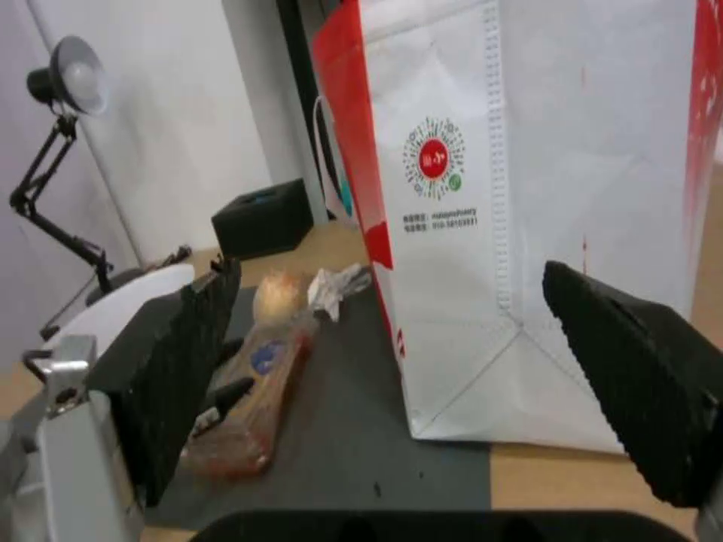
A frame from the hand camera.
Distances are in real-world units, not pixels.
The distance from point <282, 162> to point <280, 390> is 66.7 cm.
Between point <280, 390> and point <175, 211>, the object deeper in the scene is point <175, 211>.
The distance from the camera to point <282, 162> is 98.8 cm.
